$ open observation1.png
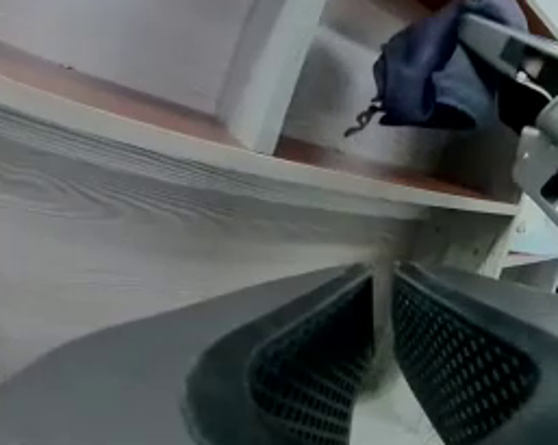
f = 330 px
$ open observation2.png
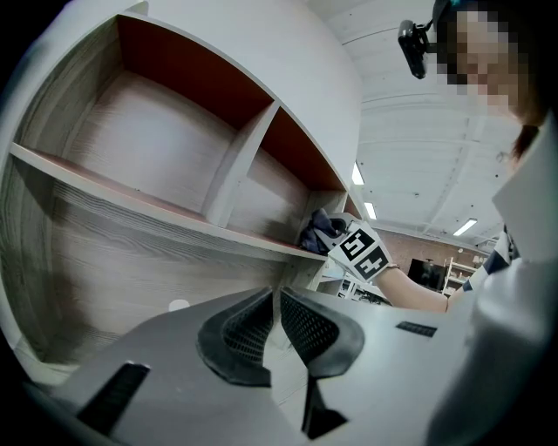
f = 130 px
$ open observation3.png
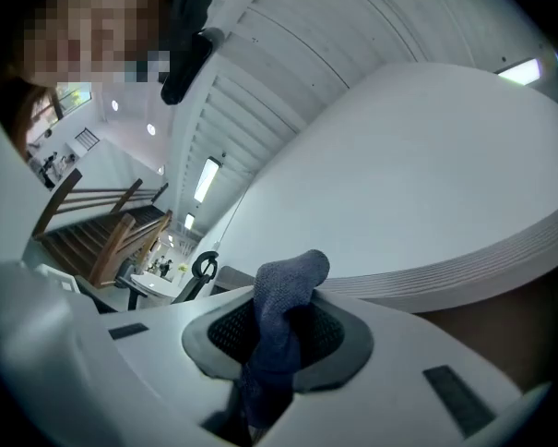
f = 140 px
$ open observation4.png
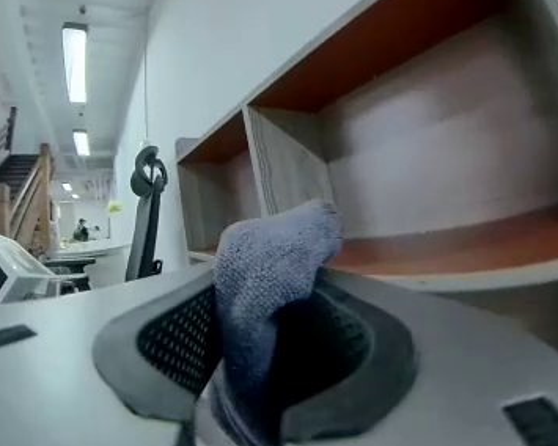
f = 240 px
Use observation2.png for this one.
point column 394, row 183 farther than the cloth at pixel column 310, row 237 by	180.3 centimetres.
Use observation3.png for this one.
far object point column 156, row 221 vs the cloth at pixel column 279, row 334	Point column 156, row 221.
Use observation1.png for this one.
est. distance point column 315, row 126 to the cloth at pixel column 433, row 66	14.3 centimetres.
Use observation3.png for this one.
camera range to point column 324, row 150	56.0 centimetres.
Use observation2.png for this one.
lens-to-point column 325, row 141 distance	46.3 centimetres.
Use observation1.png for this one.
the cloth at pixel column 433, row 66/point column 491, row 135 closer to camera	The cloth at pixel column 433, row 66.
